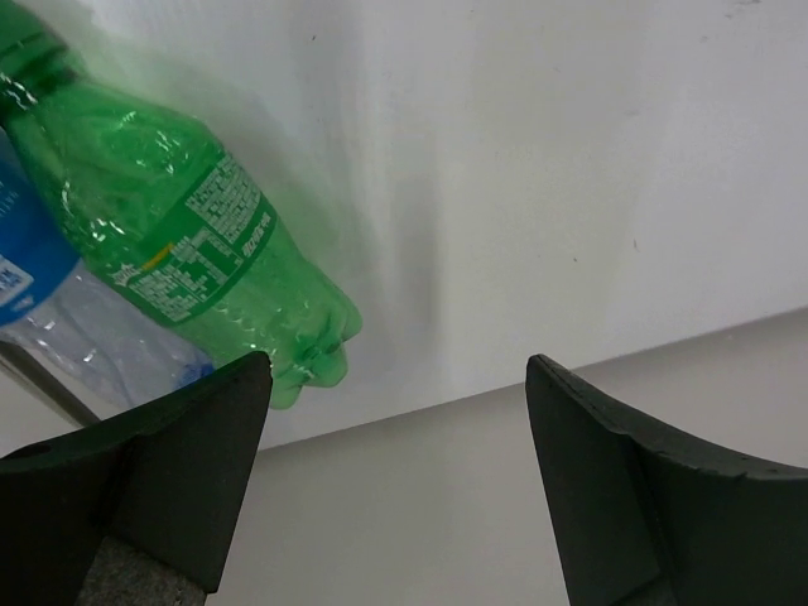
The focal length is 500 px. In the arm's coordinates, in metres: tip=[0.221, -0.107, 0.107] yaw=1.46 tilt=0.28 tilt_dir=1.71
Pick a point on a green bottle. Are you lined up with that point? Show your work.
Green bottle: pixel (191, 241)
Where the gripper would land: (343, 190)
Offset right in the image ≈ -0.054 m
Offset up in the image ≈ 0.022 m, after correcting for the viewing angle (in raw pixels, the point is below the landing spot)
Image right, in the arm's axes = (cos(yaw), sin(yaw)) = (cos(1.46), sin(1.46)) = (0.111, 0.994)
Image up, in the arm's axes = (-sin(yaw), cos(yaw)) = (-0.994, 0.111)
Move = offset right × image right + offset up × image up = -0.054 × (0.111, 0.994) + 0.022 × (-0.994, 0.111) = (-0.028, -0.051) m
Goal = tip + move = (0.221, -0.107) + (-0.028, -0.051) = (0.193, -0.158) m
Distance to move = √((-0.028)² + (-0.051)²) = 0.058 m
Lined up (within 0.02 m)? 0.058 ≥ 0.02, so no
